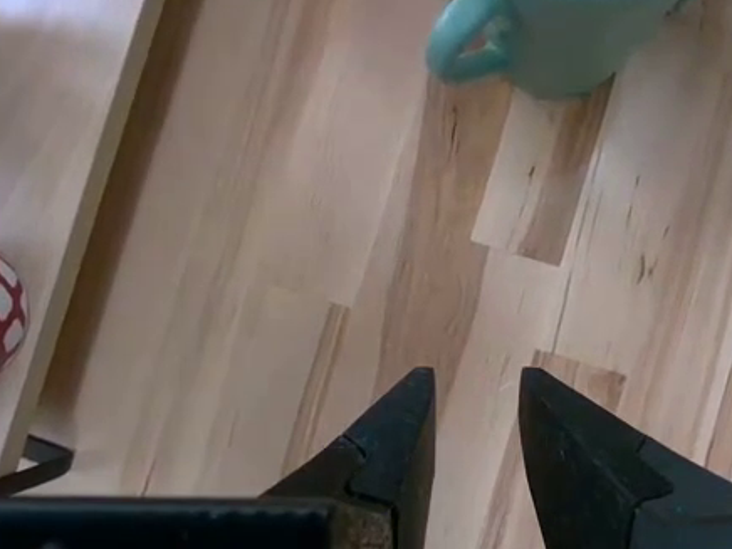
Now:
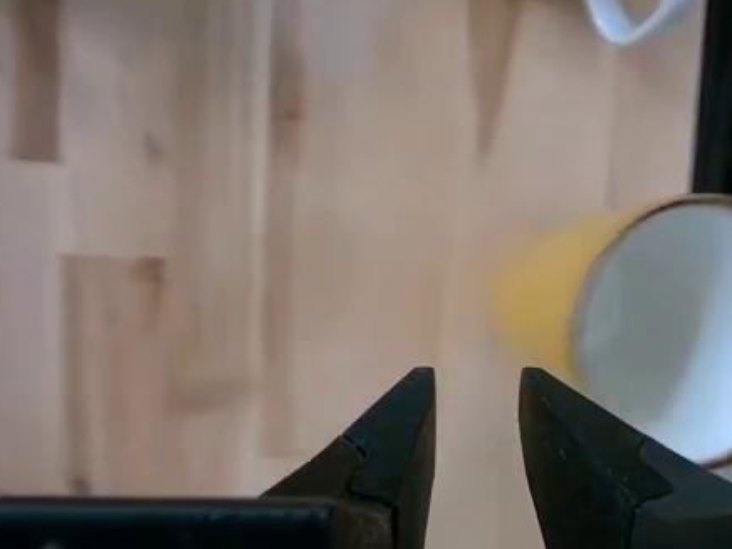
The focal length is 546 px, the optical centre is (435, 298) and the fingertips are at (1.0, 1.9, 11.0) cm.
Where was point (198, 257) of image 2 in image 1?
[658, 381]
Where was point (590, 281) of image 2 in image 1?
out of view
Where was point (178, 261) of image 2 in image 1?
[638, 380]
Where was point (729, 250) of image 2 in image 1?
out of view
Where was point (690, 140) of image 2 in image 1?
out of view
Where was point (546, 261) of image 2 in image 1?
out of view
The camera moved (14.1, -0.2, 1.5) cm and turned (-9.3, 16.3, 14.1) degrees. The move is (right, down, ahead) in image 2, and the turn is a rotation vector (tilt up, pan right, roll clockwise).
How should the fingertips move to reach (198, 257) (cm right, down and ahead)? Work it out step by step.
Match in image 1: (658, 381)
Lens distortion: small
Without the rotation = (658, 381) rotated by (9.3, -16.3, -14.1) degrees = (494, 255)
Disparity in x = 494 - 198 = 296 px
Pixels from centre = 494 - 435 = 59 px
Depth = (focal length * move right - pixels from centre * move ahead) / disparity = (546 * 14.1 - 59 * 1.5) / 296 = (7698.6 - 88.5) / 296 = 7610.1 / 296 = 25.7 cm
Right of the camera = (x - centre x) * depth / focal length = (198 - 435) * 25.7 / 546 = -11.2 cm
Down from the camera = (y - centre y) * depth / focal length = (257 - 298) * 25.7 / 546 = -1.9 cm
Offset = (right, down, depth) - fingertips = (-11.2, -1.9, 25.7) - (1.0, 1.9, 11.0) = (-12.2, -3.8, 14.7) cm
If I closed now, would that point be between the fingertips? no
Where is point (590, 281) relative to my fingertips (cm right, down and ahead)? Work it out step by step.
Match in image 1: out of view, so can't triangulate
Estimated depth ~ 17.5 cm
Right of the camera = (x - centre x) * depth / focal length = (590 - 435) * 17.5 / 546 = 5.0 cm
Down from the camera = (y - centre y) * depth / focal length = (281 - 298) * 17.5 / 546 = -0.5 cm
Offset = (right, down, depth) - fingertips = (5.0, -0.5, 17.5) - (1.0, 1.9, 11.0) = (4.0, -2.4, 6.5) cm
If I closed now, would that point be between the fingertips? no
